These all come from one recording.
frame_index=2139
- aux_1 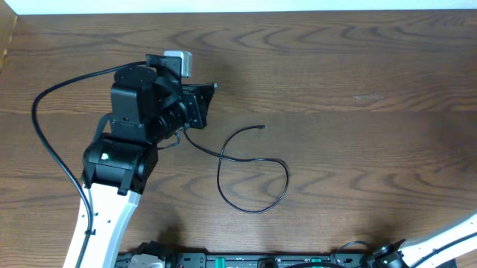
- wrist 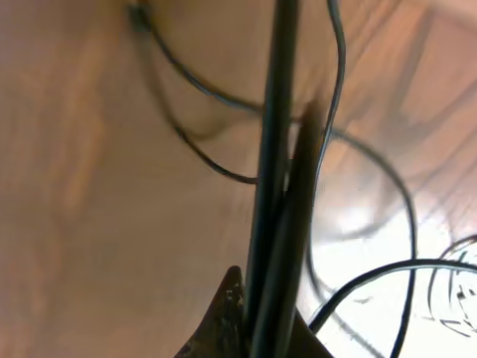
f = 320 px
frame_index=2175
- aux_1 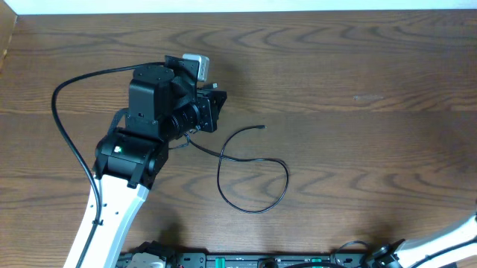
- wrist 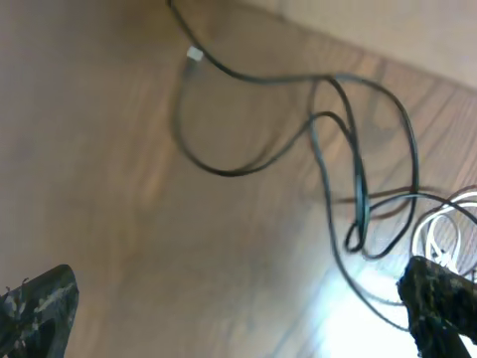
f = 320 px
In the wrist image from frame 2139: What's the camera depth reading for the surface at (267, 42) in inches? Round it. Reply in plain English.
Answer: About 9 inches.
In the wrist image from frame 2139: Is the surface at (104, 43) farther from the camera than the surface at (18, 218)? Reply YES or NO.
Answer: NO
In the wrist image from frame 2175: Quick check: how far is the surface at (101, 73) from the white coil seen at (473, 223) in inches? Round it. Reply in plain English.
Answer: My estimate is 19 inches.
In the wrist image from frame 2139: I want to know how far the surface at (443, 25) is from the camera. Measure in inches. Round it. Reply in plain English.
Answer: Maybe 8 inches.
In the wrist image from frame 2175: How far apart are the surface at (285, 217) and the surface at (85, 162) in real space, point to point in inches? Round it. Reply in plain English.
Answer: roughly 11 inches
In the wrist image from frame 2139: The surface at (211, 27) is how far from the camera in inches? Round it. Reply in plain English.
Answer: Estimated at 9 inches.
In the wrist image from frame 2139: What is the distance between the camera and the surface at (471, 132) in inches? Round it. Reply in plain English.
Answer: Its depth is about 9 inches.
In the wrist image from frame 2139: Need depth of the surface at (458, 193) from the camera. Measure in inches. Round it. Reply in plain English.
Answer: Approximately 9 inches.
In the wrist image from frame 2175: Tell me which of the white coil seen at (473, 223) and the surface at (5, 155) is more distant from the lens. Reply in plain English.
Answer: The surface at (5, 155) is more distant.
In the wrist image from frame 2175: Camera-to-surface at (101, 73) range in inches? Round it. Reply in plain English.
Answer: The surface at (101, 73) sits about 16 inches away.
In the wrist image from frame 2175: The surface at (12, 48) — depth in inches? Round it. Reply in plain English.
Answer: Approximately 17 inches.
